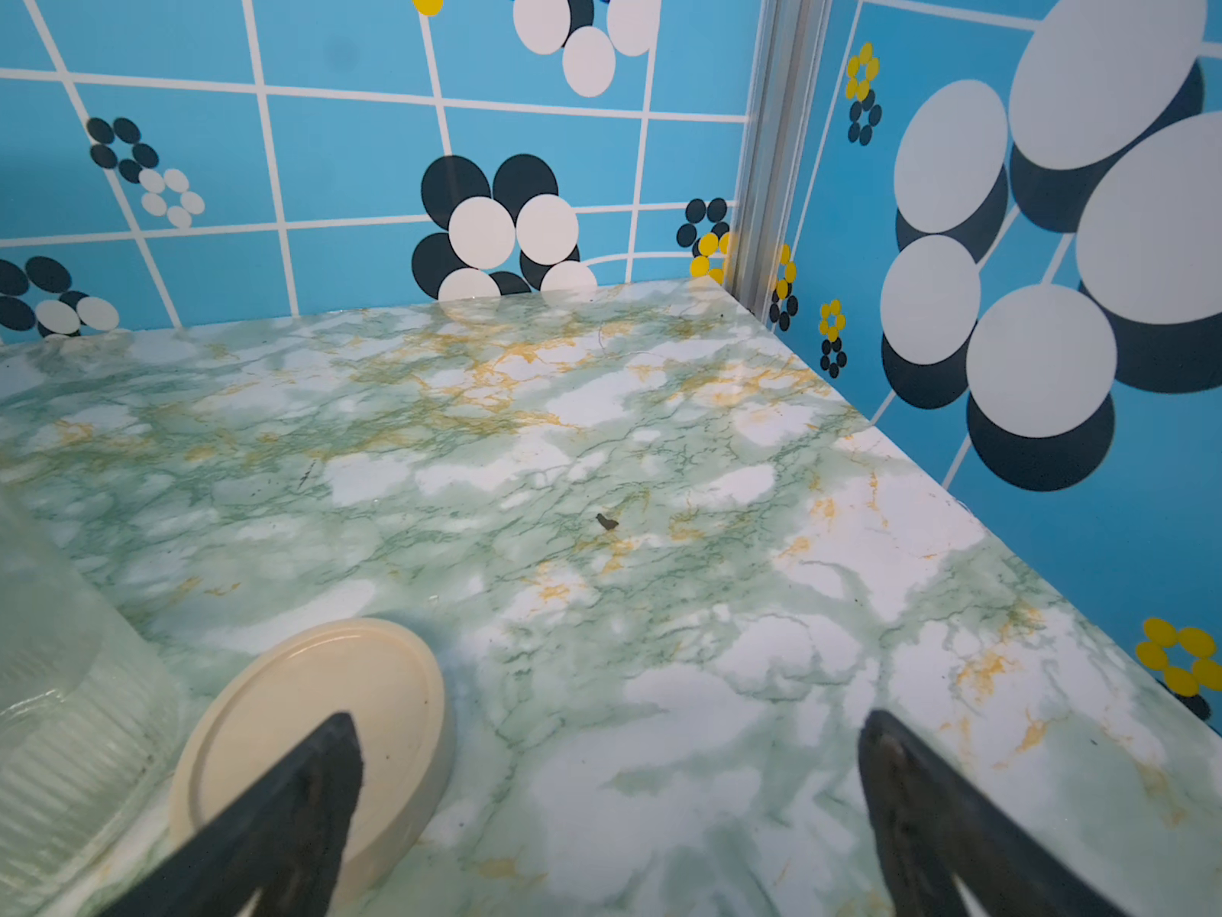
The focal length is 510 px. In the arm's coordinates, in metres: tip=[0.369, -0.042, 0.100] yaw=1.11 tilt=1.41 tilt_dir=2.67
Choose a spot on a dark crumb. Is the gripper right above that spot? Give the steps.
Dark crumb: at (606, 523)
Where the gripper would land: (591, 908)
Offset right in the image ≈ 0.007 m
Offset up in the image ≈ 0.146 m
Image right, in the arm's axes = (cos(yaw), sin(yaw)) = (cos(1.11), sin(1.11)) = (0.445, 0.896)
Image up, in the arm's axes = (-sin(yaw), cos(yaw)) = (-0.896, 0.445)
Move = offset right · image right + offset up · image up = 0.007 · (0.445, 0.896) + 0.146 · (-0.896, 0.445) = (-0.128, 0.071) m
Target = tip + move = (0.369, -0.042) + (-0.128, 0.071) = (0.241, 0.029) m
Distance to move = √((-0.128)² + 0.071²) = 0.146 m
Lined up (within 0.02 m)? 0.146 ≥ 0.02, so no
